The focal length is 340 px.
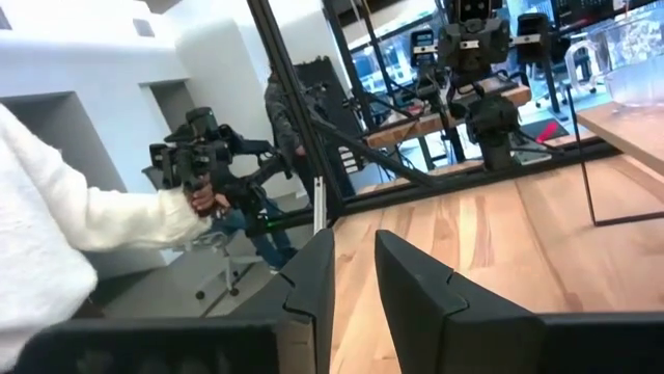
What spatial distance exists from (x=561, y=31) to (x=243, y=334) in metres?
4.40

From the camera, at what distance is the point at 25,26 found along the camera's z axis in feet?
10.15

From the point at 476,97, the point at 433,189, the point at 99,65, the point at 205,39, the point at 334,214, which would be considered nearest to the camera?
the point at 476,97

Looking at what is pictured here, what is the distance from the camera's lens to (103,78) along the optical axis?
140.64 inches

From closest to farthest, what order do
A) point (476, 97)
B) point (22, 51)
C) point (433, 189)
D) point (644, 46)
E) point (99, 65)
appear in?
point (644, 46) → point (476, 97) → point (433, 189) → point (22, 51) → point (99, 65)

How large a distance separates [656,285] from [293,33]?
4.25 meters

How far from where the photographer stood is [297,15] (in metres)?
3.97

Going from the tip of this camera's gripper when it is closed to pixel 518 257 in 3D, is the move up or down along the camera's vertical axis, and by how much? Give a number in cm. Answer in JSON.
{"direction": "down", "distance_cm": 7.0}

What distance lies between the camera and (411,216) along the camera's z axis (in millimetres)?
652

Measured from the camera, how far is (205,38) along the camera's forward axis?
4262 millimetres

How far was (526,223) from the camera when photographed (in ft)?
1.56

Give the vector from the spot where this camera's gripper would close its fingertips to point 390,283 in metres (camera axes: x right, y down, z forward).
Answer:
(0.006, 0.008, -0.019)

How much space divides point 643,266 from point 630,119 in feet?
0.48

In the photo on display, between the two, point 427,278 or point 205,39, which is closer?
point 427,278

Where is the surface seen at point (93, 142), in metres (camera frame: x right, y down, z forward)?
(-2.399, -0.434, 3.399)

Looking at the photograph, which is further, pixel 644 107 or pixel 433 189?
pixel 433 189

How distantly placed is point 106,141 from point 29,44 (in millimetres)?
1036

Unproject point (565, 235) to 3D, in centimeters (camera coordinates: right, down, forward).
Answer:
(29.6, 6.2, 42.0)

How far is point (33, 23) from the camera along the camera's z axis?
3.16 m

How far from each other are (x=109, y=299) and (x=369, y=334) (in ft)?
13.26

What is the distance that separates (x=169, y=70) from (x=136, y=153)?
131.4 centimetres

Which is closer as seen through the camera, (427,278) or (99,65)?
(427,278)

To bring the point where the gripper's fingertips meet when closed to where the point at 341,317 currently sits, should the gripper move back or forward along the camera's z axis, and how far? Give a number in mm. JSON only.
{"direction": "forward", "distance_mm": 322}

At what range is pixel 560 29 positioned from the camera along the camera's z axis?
3390 mm

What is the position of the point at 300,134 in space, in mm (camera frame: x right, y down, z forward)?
(-66, -114, 755)

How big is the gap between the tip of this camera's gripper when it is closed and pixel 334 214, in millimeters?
680

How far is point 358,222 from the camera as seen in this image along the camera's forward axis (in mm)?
723
